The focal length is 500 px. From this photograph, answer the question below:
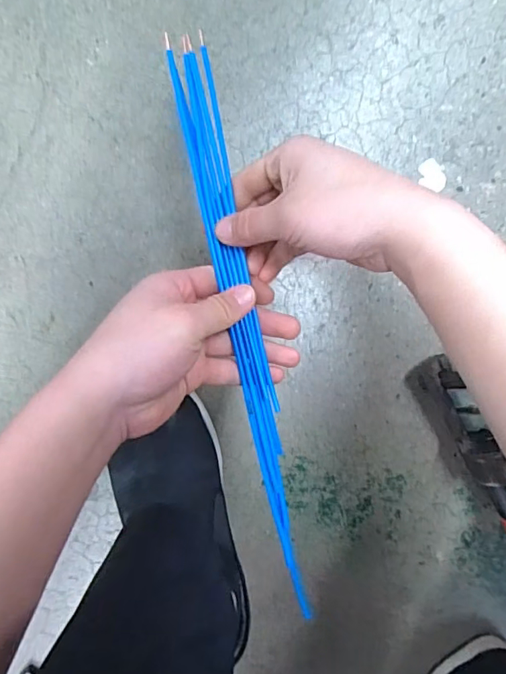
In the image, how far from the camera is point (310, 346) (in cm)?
49.5

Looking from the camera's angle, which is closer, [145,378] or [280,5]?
[145,378]

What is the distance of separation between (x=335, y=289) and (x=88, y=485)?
29.8 centimetres

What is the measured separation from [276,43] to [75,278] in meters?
0.29

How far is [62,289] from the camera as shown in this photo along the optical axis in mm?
475

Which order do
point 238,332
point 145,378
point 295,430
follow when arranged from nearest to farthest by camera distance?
point 145,378, point 238,332, point 295,430

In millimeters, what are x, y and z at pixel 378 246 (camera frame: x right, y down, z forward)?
(73, -53, 288)

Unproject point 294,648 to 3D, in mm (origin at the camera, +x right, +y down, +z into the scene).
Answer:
(45, 341, 542)

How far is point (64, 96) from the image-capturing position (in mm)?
454

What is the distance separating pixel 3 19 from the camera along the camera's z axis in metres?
0.45

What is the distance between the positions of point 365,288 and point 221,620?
316 millimetres

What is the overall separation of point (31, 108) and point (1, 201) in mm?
89

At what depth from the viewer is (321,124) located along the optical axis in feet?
1.54

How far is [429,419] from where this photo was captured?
0.51 meters

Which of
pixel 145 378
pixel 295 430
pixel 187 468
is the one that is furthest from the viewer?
pixel 295 430

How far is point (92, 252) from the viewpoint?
0.47 meters

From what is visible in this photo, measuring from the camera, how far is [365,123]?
1.541ft

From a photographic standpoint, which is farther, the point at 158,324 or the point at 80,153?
the point at 80,153

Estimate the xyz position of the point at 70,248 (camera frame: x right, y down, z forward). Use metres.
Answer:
(-0.173, -0.084, 0.469)

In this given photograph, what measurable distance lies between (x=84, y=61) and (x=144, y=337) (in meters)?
0.31

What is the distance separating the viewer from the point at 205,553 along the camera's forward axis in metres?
0.40

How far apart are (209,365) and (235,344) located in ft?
0.08

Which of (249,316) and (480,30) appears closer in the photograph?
(249,316)
